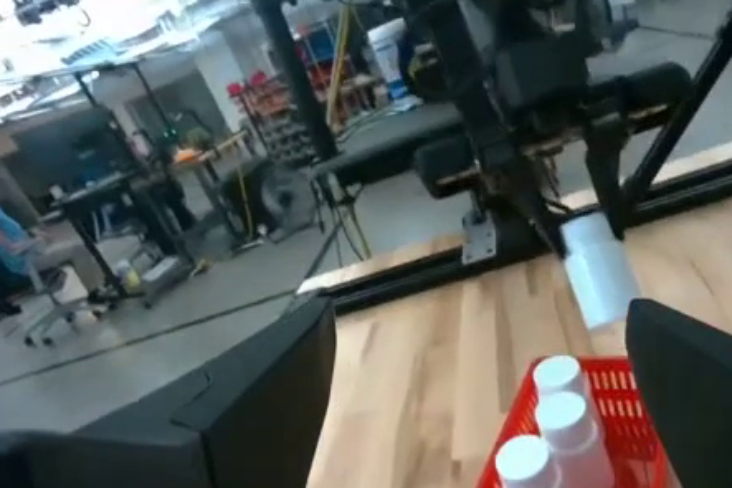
Would a 0.055 meters slot accommodate the white cap located at (567, 424) widthwise? Return a boolean. -> true
